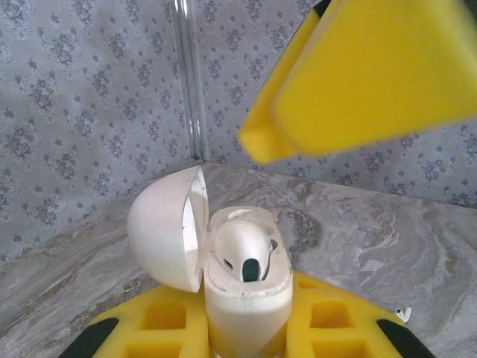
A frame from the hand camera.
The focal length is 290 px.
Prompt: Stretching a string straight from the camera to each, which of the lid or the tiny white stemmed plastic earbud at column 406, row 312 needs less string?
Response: the lid

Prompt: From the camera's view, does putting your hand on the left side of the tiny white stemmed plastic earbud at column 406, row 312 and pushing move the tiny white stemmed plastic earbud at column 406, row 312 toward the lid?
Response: no

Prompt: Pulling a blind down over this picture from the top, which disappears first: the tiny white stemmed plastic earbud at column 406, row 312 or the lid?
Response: the lid

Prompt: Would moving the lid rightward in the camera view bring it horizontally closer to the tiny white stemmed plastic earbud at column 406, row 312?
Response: yes

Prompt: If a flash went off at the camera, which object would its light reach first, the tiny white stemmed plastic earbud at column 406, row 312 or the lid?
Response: the lid

